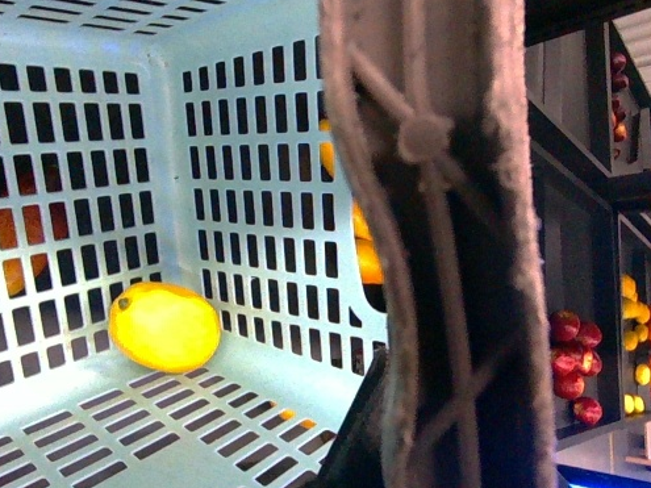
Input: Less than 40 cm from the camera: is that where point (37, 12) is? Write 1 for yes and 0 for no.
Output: 1
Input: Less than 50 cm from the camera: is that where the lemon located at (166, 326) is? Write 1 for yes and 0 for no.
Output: 1
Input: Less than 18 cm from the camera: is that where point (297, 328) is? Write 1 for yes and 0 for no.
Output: 0
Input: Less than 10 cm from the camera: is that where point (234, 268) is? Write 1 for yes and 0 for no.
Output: 0
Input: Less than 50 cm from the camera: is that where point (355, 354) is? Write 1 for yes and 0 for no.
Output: 1
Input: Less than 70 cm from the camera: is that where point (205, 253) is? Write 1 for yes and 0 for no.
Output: 1
